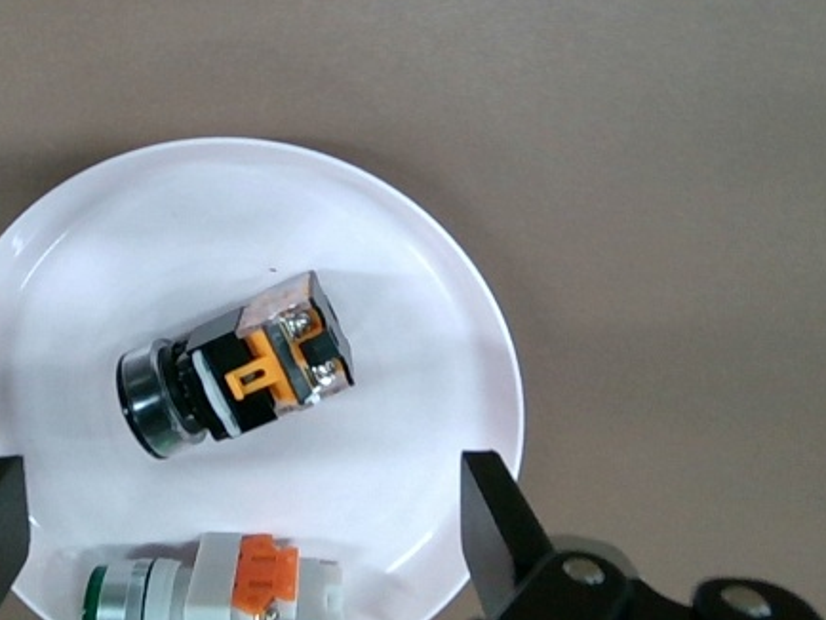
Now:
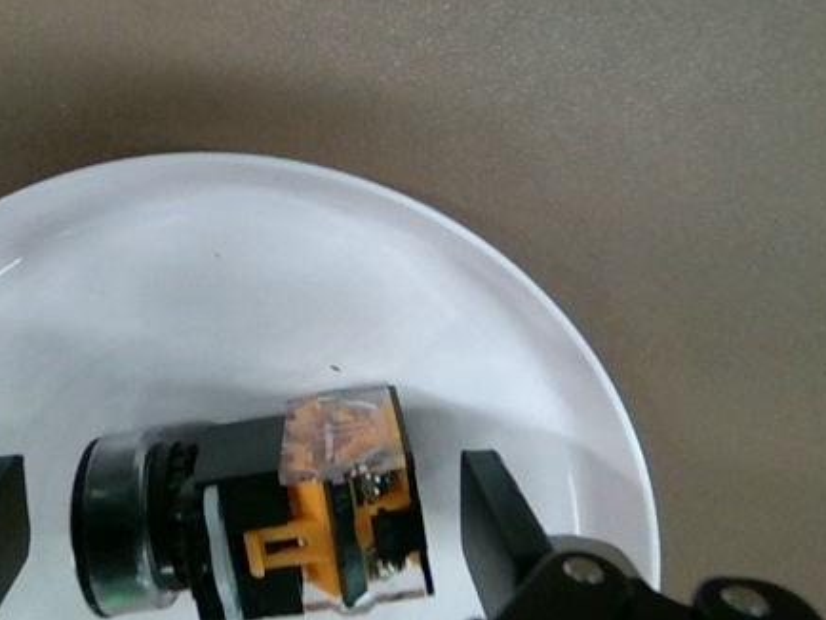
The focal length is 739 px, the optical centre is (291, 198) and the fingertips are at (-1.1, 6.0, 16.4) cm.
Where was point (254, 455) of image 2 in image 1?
[222, 328]
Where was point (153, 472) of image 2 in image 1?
[164, 361]
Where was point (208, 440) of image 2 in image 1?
[194, 332]
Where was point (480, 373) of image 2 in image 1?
[368, 248]
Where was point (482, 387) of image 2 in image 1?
[372, 257]
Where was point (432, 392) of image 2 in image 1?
[340, 269]
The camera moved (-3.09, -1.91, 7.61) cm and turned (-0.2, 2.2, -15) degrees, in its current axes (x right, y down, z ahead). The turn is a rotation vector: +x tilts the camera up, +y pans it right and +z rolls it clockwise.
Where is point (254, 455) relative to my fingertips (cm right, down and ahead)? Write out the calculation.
Match in image 1: (222, 328)
Lens distortion: small
Without the rotation = (222, 328) rotated by (0.2, -2.2, 15) degrees = (162, 300)
Shift in y = 300 - 455 = -155 px
Pixels from centre = 300 - 198 = 102 px
Depth = (focal length * move down - pixels from centre * move ahead) / shift = (739 * (-1.91) - 102 * 7.61) / (-155) = (-1411.49 - 776.22) / (-155) = -2187.71 / (-155) = 14.1 cm
Right of the camera = (x - centre x) * depth / focal length = (254 - 291) * 14.1 / 739 = -0.7 cm
Down from the camera = (y - centre y) * depth / focal length = (455 - 198) * 14.1 / 739 = 4.9 cm
Offset = (right, down, depth) - fingertips = (-0.7, 4.9, 14.1) - (-1.1, 6.0, 16.4) = (0.4, -1.1, -2.3) cm
Would closing now pinch that exact spot? maybe
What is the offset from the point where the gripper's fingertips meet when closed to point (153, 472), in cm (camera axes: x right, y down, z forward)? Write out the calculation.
Match in image 1: (164, 361)
Lens distortion: small
Without the rotation = (164, 361) rotated by (0.2, -2.2, 15) degrees = (97, 317)
Shift in y = 317 - 472 = -155 px
Pixels from centre = 317 - 198 = 119 px
Depth = (focal length * move down - pixels from centre * move ahead) / shift = (739 * (-1.91) - 119 * 7.61) / (-155) = (-1411.49 - 905.59) / (-155) = -2317.08 / (-155) = 14.9 cm
Right of the camera = (x - centre x) * depth / focal length = (153 - 291) * 14.9 / 739 = -2.8 cm
Down from the camera = (y - centre y) * depth / focal length = (472 - 198) * 14.9 / 739 = 5.5 cm
Offset = (right, down, depth) - fingertips = (-2.8, 5.5, 14.9) - (-1.1, 6.0, 16.4) = (-1.7, -0.5, -1.5) cm
Would closing now pinch that exact spot? yes
